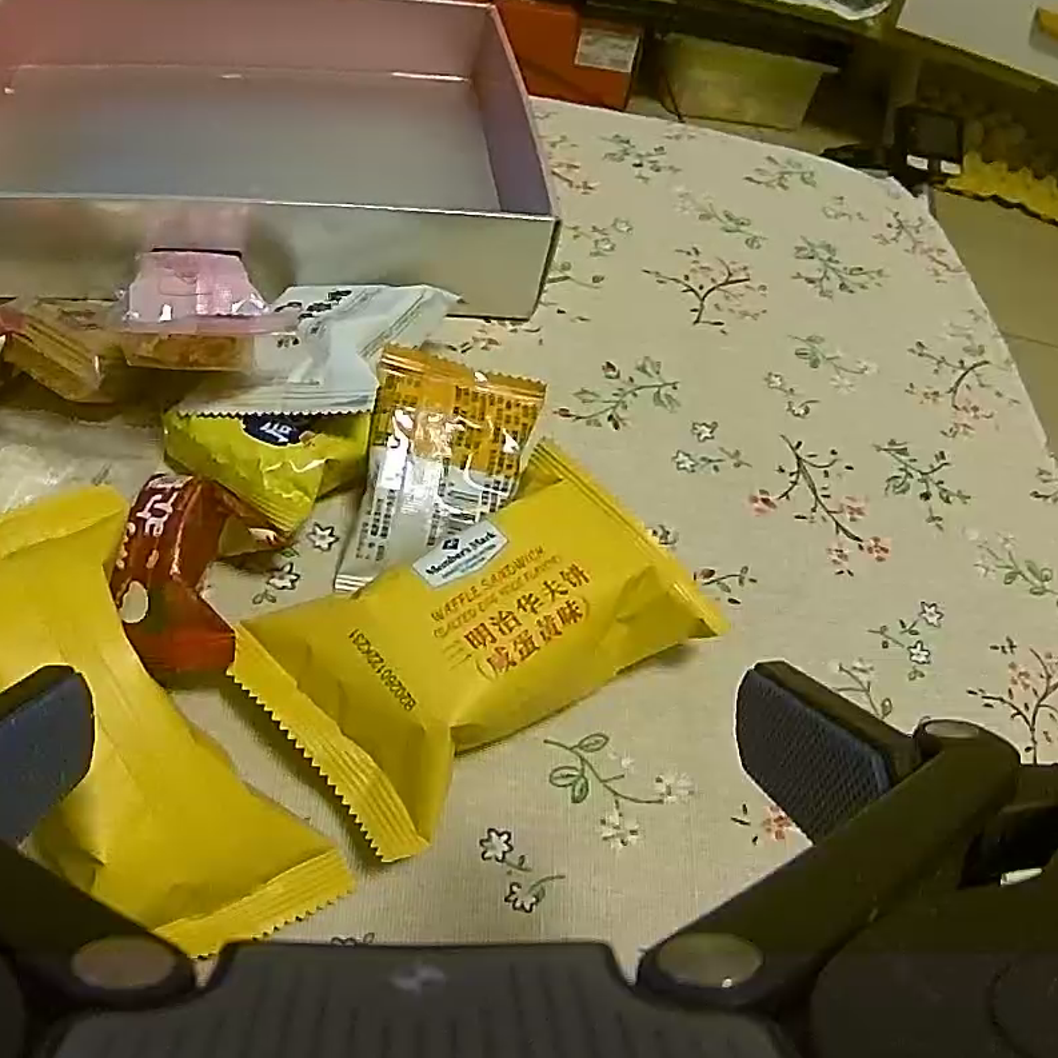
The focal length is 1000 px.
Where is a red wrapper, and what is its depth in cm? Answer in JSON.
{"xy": [172, 531], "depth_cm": 24.2}
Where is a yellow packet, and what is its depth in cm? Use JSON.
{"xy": [529, 609], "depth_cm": 23.4}
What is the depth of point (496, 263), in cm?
35.0
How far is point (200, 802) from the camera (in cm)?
19.7
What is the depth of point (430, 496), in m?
0.281
